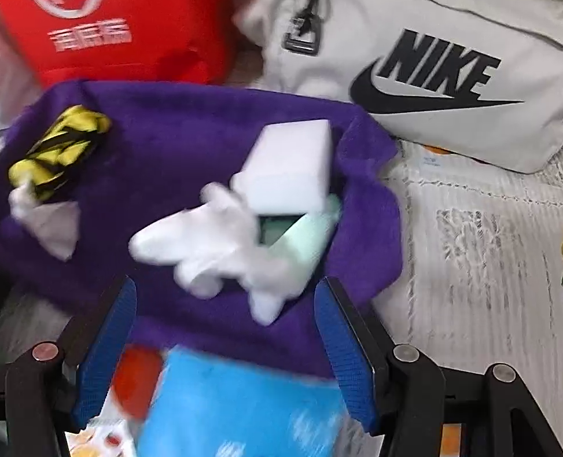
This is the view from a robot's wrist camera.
- distance camera the spot at pixel (288, 312)
Answer in cm.
- That's 20.8 cm.
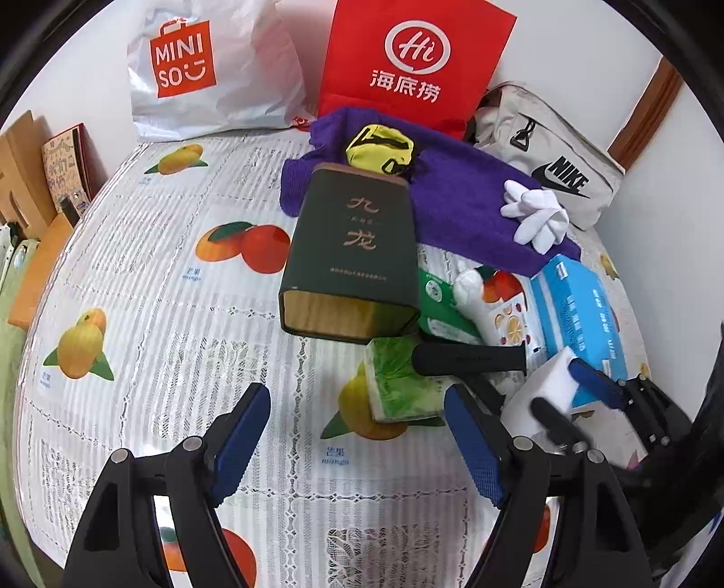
- distance camera the spot at pixel (203, 253)
Answer in cm.
- That's 20.3 cm.
